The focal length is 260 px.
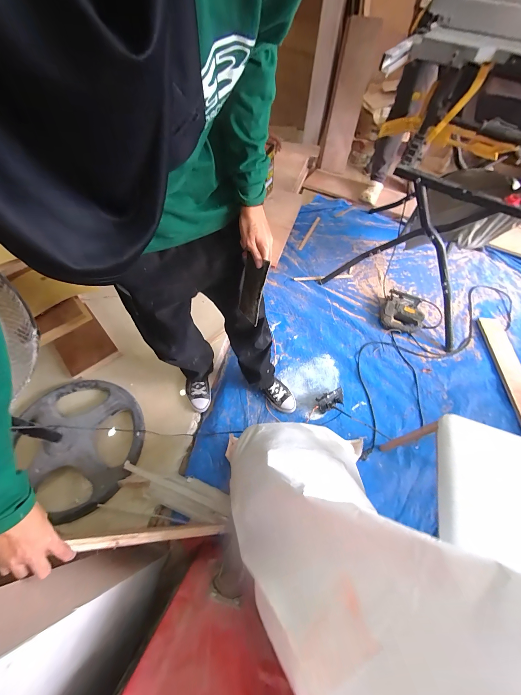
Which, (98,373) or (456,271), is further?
(456,271)

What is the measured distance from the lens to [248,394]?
1.08 meters

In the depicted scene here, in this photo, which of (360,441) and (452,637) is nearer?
(452,637)

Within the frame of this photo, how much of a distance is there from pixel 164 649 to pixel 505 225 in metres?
1.67

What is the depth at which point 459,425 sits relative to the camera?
68.4 centimetres

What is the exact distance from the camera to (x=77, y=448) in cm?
88.9

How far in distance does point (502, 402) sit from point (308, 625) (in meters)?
1.24

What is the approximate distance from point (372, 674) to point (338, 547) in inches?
5.76

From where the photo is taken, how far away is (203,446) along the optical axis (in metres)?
1.01

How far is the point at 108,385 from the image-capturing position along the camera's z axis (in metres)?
1.07

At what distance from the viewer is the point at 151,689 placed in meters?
0.39

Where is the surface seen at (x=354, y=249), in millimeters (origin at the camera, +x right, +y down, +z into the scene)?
(567, -590, 1585)

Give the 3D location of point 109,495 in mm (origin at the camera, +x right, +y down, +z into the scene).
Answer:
(-507, 494, 878)

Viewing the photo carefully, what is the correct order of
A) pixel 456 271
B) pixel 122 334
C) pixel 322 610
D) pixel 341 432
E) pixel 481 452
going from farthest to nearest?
1. pixel 456 271
2. pixel 122 334
3. pixel 341 432
4. pixel 481 452
5. pixel 322 610

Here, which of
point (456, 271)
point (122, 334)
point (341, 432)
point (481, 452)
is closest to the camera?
point (481, 452)

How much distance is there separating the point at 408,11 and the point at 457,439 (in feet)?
8.41

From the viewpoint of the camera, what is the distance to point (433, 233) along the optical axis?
1012 millimetres

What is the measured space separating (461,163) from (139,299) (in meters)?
1.61

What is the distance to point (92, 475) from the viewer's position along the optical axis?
87.4 cm

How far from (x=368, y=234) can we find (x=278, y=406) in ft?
4.38

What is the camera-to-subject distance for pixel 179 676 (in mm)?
421

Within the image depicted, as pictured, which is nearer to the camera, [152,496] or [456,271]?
[152,496]

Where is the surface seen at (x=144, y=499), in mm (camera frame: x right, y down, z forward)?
(-393, 515, 887)
